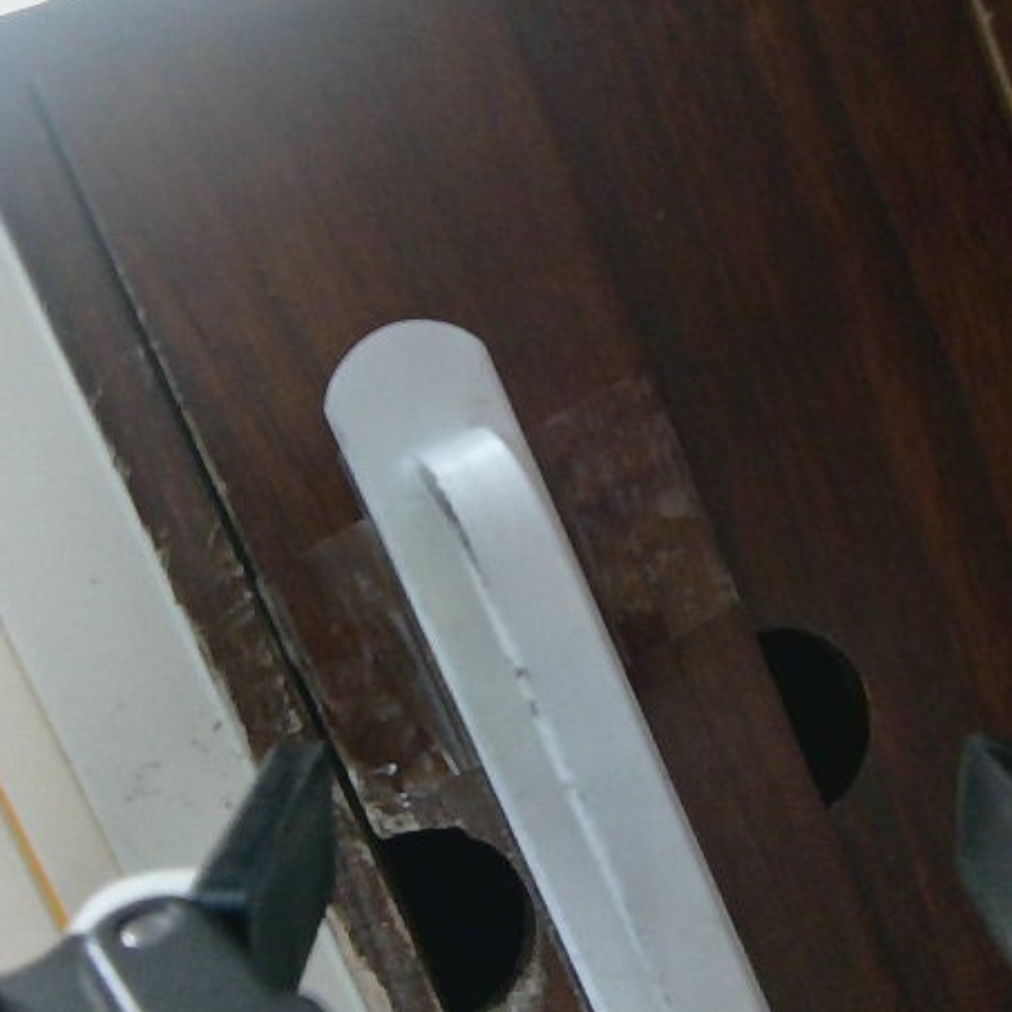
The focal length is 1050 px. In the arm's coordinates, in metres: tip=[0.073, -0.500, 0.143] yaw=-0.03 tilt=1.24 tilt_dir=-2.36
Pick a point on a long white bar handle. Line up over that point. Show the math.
Long white bar handle: pixel (418, 409)
Going straight down, the gripper lands at: (642, 738)
Gap right in the picture ≈ -0.063 m
Gap up in the picture ≈ 0.015 m
Picture right, in the arm's axes = (cos(yaw), sin(yaw)) = (cos(-0.03), sin(-0.03)) = (1.000, -0.030)
Picture up, in the arm's axes = (-sin(yaw), cos(yaw)) = (0.030, 1.000)
Move = gap right · picture right + gap up · picture up = -0.063 · (1.000, -0.030) + 0.015 · (0.030, 1.000) = (-0.063, 0.017) m
New position = tip + move = (0.073, -0.500) + (-0.063, 0.017) = (0.010, -0.483) m
Distance to move = √((-0.063)² + 0.017²) = 0.065 m
Lined up before the move (within 0.02 m)? 0.065 ≥ 0.02, so no
